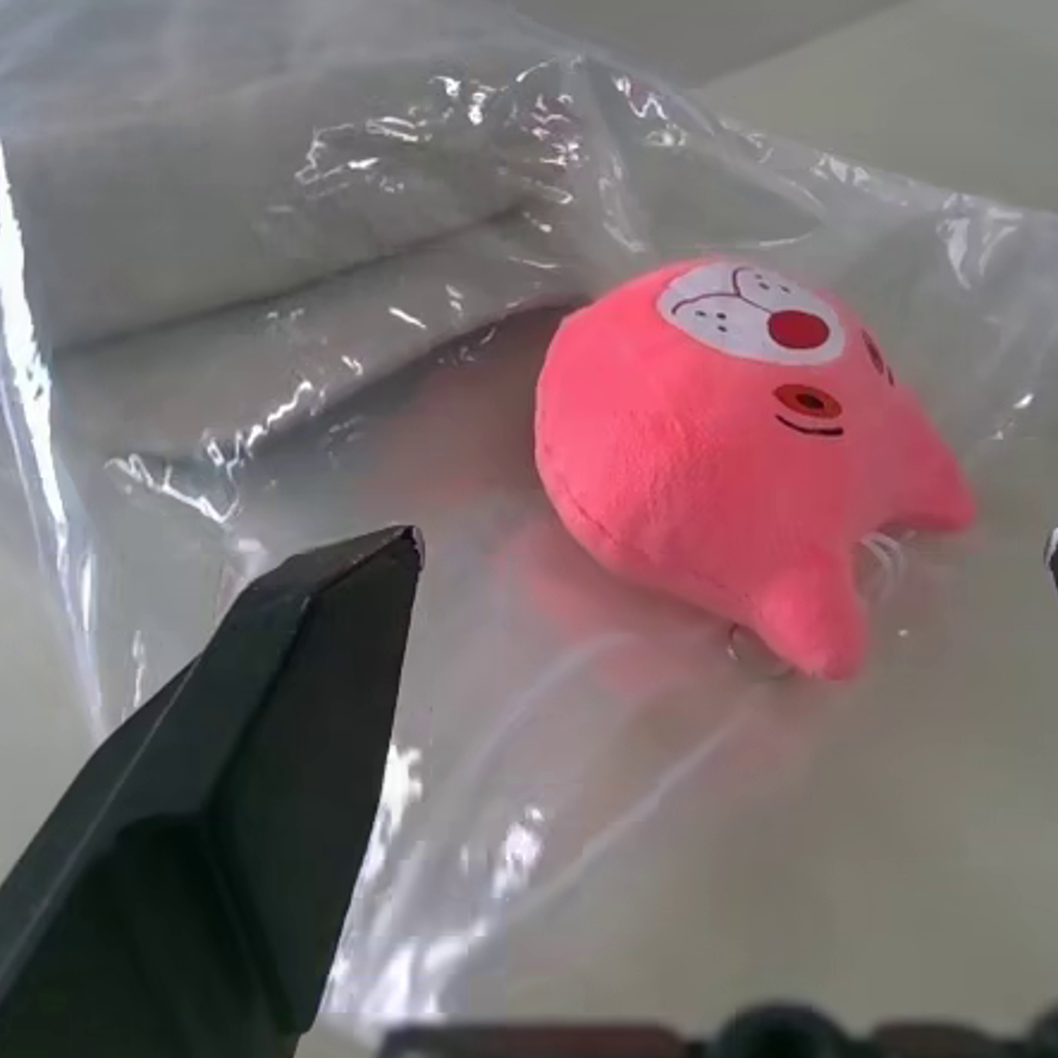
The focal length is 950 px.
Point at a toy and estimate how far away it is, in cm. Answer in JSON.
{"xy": [734, 459], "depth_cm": 16.9}
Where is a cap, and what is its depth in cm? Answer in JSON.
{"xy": [185, 206], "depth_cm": 19.1}
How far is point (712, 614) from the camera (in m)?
0.194
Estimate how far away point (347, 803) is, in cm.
7.7
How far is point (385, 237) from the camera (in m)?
0.214
